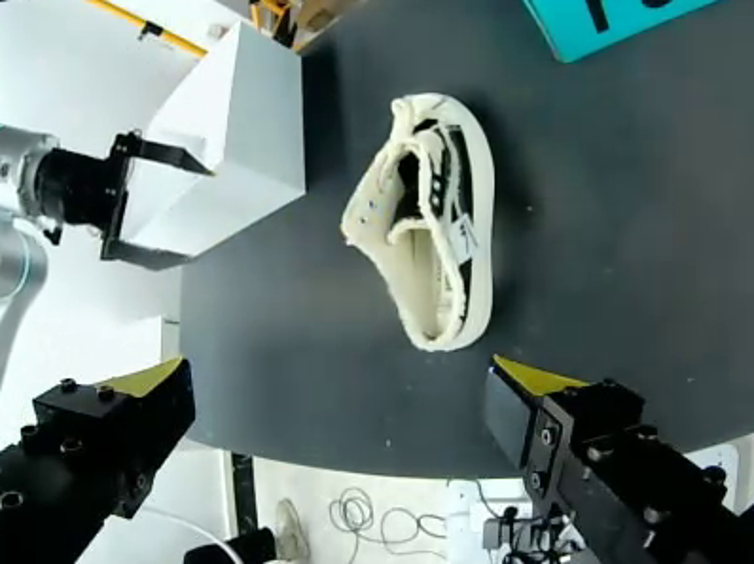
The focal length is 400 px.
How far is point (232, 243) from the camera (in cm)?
68.3
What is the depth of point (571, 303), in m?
0.293
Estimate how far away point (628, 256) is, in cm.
26.6
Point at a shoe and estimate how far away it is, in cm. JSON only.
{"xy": [429, 212], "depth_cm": 31.1}
